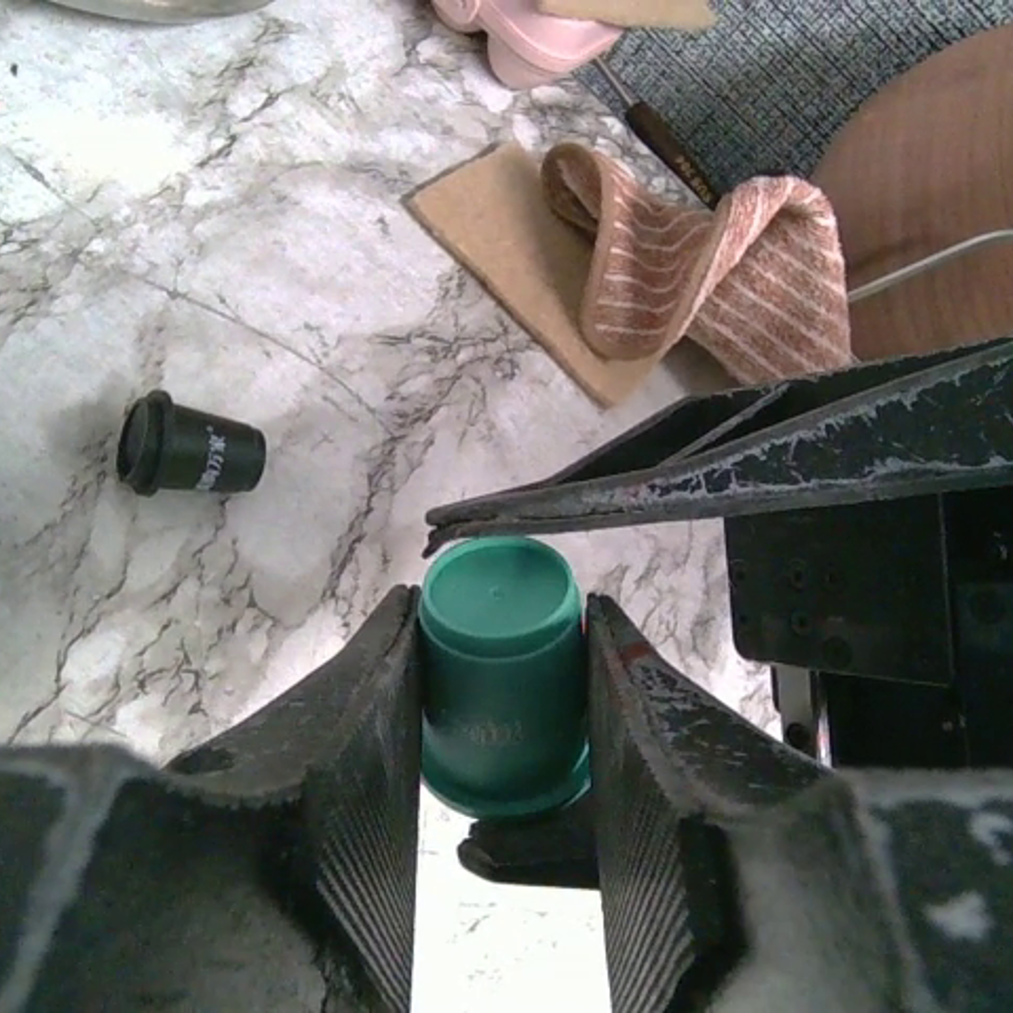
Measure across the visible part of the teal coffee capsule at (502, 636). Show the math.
Actual size ~ 4.6 cm
Edge pixels: (500, 536), (508, 817)
Size in the image = sqrt((508 - 500)**2 + (817 - 536)**2) = 281 px
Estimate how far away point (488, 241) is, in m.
0.429
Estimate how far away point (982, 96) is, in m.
0.443
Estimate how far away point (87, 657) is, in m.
0.261
